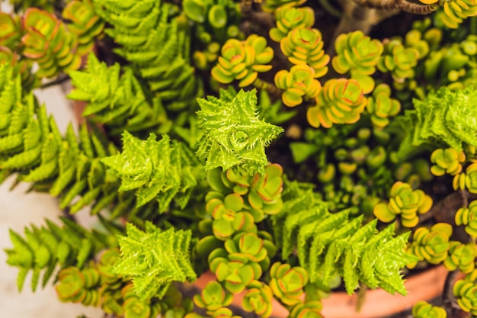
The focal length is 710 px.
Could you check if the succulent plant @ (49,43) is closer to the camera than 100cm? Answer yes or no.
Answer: Yes.
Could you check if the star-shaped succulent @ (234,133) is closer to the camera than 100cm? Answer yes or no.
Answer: Yes.
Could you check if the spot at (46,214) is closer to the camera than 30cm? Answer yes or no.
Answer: No.
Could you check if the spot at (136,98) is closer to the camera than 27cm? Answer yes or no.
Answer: No.
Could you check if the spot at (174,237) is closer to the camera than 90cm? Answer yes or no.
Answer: Yes.
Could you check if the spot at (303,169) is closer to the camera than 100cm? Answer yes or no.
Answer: Yes.
